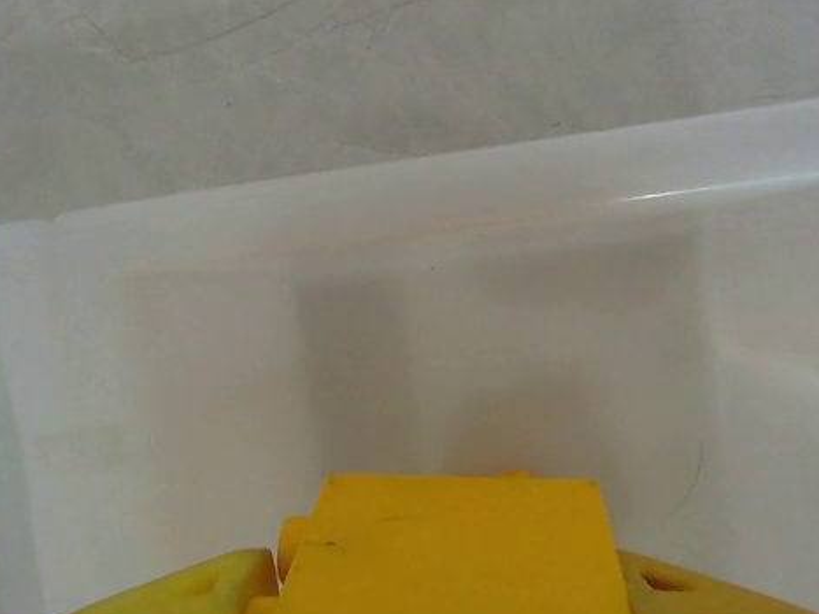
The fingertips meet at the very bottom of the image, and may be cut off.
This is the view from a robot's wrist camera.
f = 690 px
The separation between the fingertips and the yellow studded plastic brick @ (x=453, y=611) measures 2.1 centimeters.
